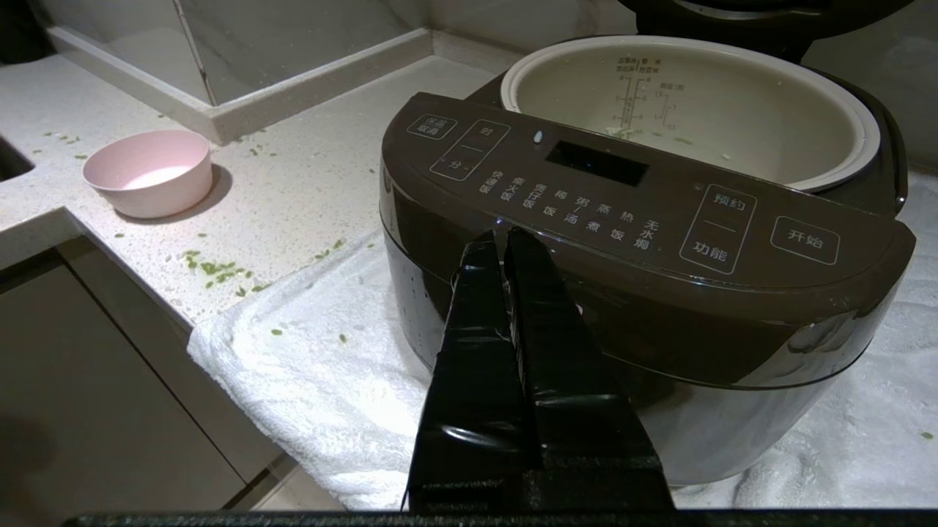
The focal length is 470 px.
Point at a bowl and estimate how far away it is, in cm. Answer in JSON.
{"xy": [148, 170], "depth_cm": 54.7}
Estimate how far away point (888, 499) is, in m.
0.29
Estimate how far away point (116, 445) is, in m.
0.74
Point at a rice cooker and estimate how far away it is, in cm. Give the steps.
Pixel: (695, 163)
Edge pixels: (386, 242), (914, 242)
Apparent size = 914 - 386 = 528 px
True size ≈ 21.2 cm
Depth = focal length · true size / apparent size = 470 · 21.2 / 528 = 18.9 cm
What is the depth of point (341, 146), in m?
0.61
